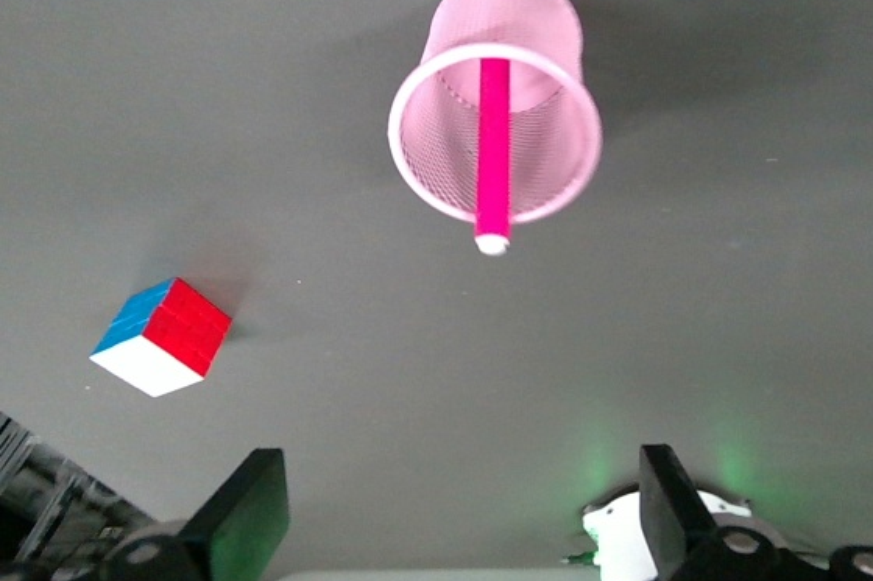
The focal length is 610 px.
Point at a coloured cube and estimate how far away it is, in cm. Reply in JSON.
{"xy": [161, 343], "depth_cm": 43.9}
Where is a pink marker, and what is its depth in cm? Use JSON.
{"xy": [493, 228], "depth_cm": 26.5}
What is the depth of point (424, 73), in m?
0.24
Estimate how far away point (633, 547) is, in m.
0.63
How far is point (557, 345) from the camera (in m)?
0.50
